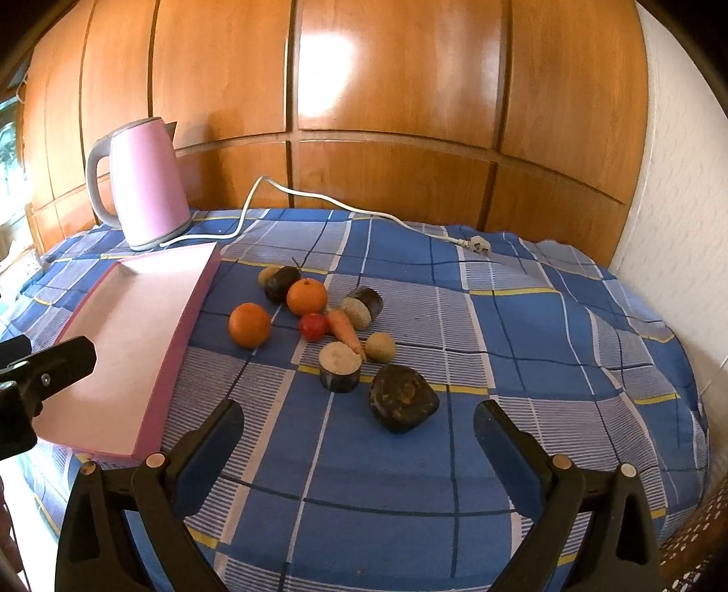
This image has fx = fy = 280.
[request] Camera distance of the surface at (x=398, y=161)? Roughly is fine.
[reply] 45 centimeters.
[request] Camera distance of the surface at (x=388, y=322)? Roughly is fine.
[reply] 28 centimeters.
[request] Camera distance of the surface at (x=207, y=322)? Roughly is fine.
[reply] 26 centimeters.
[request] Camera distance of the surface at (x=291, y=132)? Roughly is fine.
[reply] 44 centimeters.
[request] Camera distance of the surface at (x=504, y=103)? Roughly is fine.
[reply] 34 centimeters.
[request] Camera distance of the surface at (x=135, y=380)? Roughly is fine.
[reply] 19 centimeters.
